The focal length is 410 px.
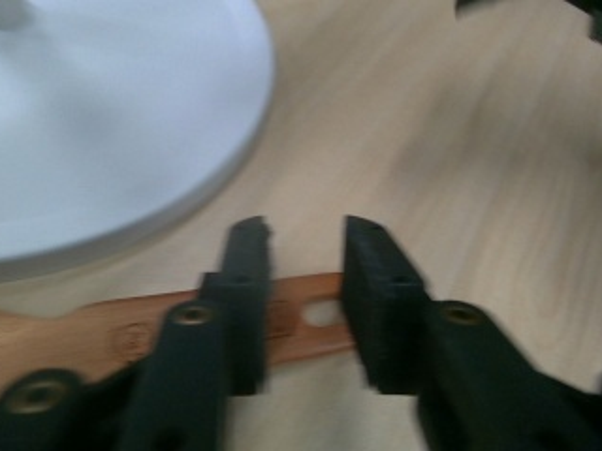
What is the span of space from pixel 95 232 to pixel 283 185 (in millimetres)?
68

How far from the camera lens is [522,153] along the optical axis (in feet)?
0.673

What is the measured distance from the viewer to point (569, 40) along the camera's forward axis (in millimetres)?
284

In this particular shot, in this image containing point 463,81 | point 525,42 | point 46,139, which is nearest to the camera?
point 46,139

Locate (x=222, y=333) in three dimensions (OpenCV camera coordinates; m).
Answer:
(-0.013, 0.018, 0.066)

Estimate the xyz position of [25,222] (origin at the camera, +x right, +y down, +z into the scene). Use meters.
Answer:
(-0.075, -0.001, 0.104)

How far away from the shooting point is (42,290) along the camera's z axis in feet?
0.350

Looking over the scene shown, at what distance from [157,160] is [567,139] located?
0.207m

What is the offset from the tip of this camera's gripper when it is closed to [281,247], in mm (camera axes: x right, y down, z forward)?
(-7, 1, 25)

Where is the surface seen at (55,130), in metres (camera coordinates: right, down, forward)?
(-0.078, -0.030, 0.122)

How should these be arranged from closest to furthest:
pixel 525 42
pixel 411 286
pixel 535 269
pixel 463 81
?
pixel 411 286
pixel 535 269
pixel 463 81
pixel 525 42

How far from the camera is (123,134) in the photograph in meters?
0.129

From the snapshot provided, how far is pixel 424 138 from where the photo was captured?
0.621ft

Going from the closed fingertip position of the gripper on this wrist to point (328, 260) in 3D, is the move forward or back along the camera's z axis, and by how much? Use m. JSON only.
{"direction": "forward", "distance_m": 0.028}

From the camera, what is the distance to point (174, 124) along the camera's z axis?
137mm

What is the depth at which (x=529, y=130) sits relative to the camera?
0.711 feet

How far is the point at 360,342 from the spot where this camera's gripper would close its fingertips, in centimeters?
3.4

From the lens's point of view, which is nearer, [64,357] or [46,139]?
[64,357]

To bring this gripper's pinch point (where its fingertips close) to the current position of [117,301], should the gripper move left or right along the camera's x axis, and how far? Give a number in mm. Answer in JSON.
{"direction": "left", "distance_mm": 40}

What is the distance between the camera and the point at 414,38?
0.756 ft

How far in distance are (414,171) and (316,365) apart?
9.5cm

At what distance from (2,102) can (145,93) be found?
0.045 m

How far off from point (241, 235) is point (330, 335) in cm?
4.6

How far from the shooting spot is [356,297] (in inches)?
3.50

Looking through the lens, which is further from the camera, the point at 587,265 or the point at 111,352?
the point at 587,265

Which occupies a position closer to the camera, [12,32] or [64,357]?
[64,357]

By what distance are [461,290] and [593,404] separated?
0.091 m
